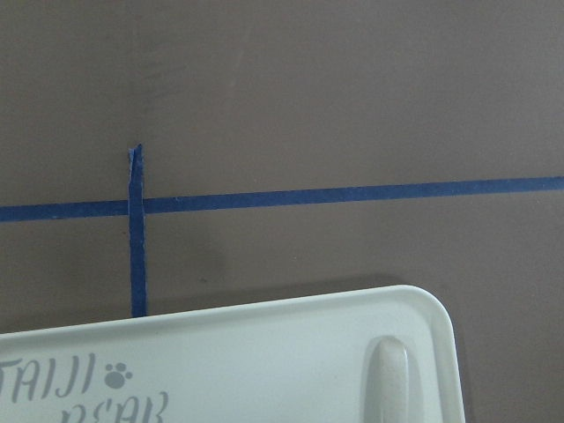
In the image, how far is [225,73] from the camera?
0.281 m

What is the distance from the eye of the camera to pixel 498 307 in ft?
0.933

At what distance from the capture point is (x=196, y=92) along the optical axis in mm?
277

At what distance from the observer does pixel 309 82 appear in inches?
11.29

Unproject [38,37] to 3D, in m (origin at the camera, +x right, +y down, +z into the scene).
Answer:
(-0.162, -0.117, 0.270)

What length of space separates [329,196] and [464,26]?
166 millimetres

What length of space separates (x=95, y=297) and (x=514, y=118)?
0.315m

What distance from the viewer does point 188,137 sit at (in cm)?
27.4

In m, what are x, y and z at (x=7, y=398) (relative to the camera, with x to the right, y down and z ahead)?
(-0.164, 0.110, 0.242)

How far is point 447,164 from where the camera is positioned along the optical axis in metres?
0.291

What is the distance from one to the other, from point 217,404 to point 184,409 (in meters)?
0.020

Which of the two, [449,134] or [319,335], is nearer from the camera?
[319,335]

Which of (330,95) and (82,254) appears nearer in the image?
(82,254)

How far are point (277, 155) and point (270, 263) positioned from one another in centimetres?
7.3

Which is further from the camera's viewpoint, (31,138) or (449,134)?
(449,134)

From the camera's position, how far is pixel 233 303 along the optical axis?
0.870 feet

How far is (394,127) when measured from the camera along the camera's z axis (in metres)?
0.290

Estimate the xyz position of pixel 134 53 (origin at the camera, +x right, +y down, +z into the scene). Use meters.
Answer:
(-0.100, -0.108, 0.276)

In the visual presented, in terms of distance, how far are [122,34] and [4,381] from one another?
230mm

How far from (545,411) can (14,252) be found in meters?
0.367

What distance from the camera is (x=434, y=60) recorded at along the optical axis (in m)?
0.299
